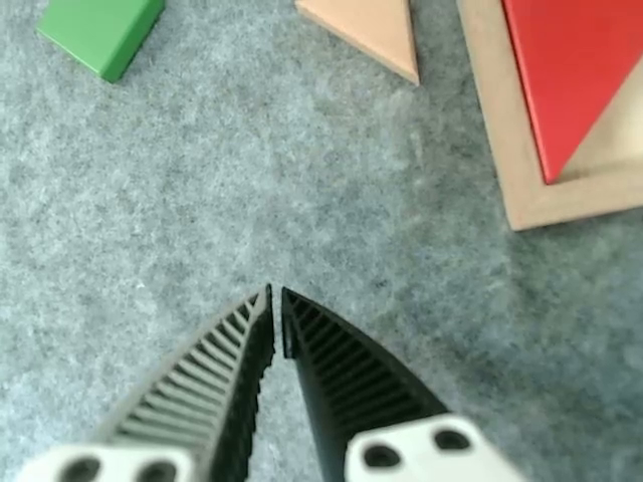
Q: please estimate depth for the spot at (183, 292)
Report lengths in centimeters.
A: I'd say 15.4 centimeters.
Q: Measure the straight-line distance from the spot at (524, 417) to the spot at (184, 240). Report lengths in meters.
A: 0.120 meters
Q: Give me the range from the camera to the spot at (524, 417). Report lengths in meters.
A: It's 0.135 meters away.
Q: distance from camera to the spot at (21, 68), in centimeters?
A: Looks like 16.9 centimeters.
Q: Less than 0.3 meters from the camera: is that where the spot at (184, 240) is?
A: Yes.
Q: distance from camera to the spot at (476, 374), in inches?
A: 5.4 inches.
